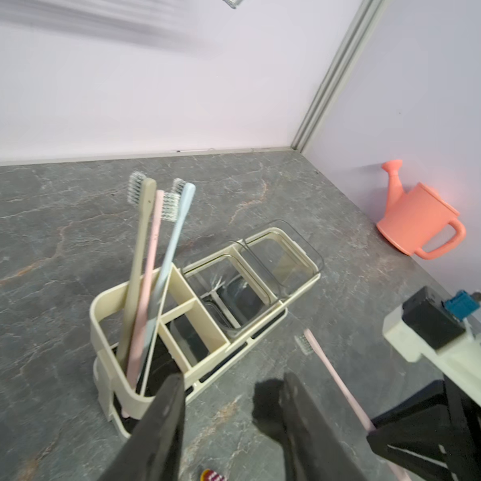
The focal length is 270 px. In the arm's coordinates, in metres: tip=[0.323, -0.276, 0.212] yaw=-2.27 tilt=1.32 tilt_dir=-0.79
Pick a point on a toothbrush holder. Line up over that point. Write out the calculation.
Toothbrush holder: at (203, 321)
Spot straight below the gripper: below the image
Error right in the image ≈ 0.011 m
Error up in the image ≈ 0.079 m
Image right, in the arm's axes = (cos(yaw), sin(yaw)) = (cos(-2.27), sin(-2.27)) = (-0.644, -0.765)
Image up, in the arm's axes = (-sin(yaw), cos(yaw)) = (0.765, -0.644)
Move = error right × image right + error up × image up = 0.011 × (-0.644, -0.765) + 0.079 × (0.765, -0.644) = (0.053, -0.059) m
New position = tip + move = (0.323, -0.276) + (0.053, -0.059) = (0.376, -0.335) m
Distance to move = √(0.053² + (-0.059)²) = 0.079 m
Lined up already (within 0.02 m)? 0.079 ≥ 0.02, so no
